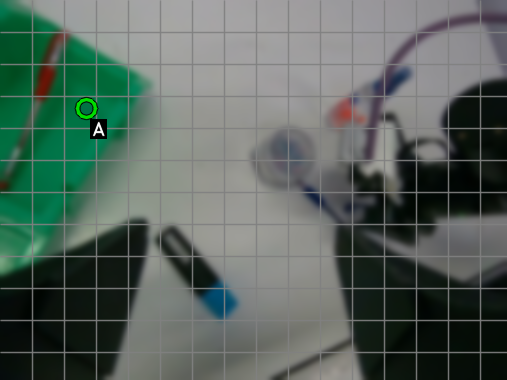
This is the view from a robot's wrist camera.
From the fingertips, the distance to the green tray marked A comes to 26.9cm.
